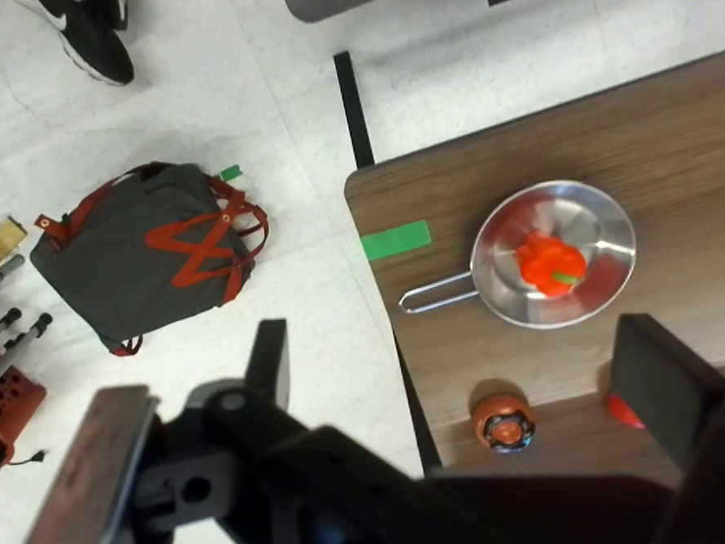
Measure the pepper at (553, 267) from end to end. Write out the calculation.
True size: about 5.6 cm
Edges: (522, 245), (576, 283)
Size in the image = sqrt((576 - 522)^2 + (283 - 245)^2) = 66 px
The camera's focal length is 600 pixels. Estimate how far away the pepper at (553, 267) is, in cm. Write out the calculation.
Distance = focal length * true size / size in the image = 600 * 5.6 / 66 = 50.9 cm
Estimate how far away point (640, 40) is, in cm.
109.9
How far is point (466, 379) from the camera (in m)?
0.600
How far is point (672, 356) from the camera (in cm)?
13.4
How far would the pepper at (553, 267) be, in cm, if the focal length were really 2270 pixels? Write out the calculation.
Distance = focal length * true size / size in the image = 2270 * 5.6 / 66 = 192.6 cm
